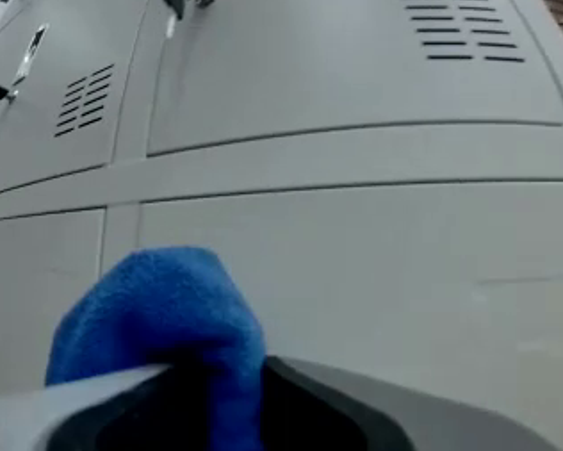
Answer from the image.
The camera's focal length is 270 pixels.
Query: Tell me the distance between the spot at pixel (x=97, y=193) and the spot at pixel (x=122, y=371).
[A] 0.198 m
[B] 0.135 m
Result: B
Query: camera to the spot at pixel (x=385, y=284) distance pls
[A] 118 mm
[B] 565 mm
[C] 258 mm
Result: A
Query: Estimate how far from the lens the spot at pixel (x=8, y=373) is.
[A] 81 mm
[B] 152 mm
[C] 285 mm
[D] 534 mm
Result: B
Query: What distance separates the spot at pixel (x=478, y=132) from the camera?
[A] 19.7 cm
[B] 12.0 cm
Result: B
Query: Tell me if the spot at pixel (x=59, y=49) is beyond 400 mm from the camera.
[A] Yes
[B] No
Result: B
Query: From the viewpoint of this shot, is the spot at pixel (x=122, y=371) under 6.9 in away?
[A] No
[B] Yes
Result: B
